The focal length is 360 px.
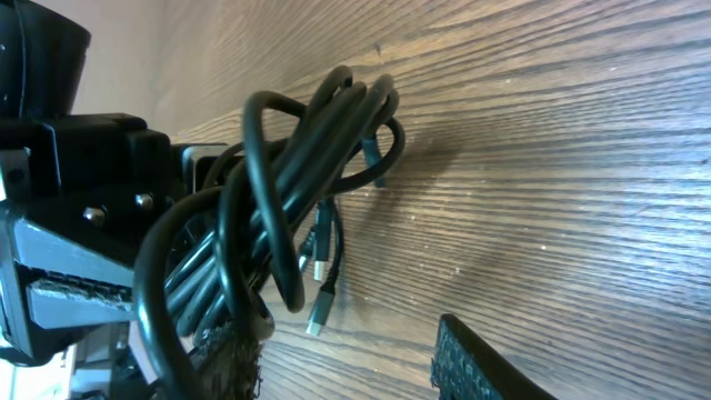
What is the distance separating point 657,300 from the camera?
11.8cm

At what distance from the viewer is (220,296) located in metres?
0.098

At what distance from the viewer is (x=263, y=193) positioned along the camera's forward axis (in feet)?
0.308

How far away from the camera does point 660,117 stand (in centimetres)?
12.2

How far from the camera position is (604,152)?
0.133 meters

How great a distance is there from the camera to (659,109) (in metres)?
0.122

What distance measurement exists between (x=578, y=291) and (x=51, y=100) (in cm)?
26.7

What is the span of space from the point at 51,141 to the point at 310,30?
21.9 cm

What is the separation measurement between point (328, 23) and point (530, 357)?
26.4 centimetres

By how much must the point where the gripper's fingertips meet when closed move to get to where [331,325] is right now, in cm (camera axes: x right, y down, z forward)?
(-1.4, 5.2, 15.1)

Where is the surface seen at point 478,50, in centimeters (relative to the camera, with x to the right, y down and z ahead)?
(6.3, -7.4, 17.9)

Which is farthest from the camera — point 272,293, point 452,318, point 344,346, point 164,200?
point 272,293

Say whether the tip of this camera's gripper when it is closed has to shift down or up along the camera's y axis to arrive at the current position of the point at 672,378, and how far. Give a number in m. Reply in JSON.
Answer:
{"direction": "down", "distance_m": 0.022}

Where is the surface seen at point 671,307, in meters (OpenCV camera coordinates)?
(0.103, 0.035, 0.115)

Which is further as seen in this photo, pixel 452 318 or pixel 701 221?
pixel 701 221

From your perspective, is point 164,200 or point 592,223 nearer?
point 592,223

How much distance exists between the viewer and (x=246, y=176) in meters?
0.103

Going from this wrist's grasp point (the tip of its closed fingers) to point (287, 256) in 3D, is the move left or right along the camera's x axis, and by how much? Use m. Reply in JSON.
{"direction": "left", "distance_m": 0.017}

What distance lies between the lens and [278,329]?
298 mm

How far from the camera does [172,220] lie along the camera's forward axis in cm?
9.2

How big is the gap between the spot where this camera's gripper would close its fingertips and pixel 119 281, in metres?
0.088

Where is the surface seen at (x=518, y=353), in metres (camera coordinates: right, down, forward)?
(0.069, 0.065, 0.150)

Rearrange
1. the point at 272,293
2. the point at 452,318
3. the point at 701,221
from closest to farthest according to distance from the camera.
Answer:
the point at 452,318
the point at 701,221
the point at 272,293

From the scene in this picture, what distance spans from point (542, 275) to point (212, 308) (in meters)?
0.125

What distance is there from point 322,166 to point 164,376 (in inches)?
2.62

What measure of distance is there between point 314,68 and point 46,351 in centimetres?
24.5

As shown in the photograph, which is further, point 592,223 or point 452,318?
point 592,223
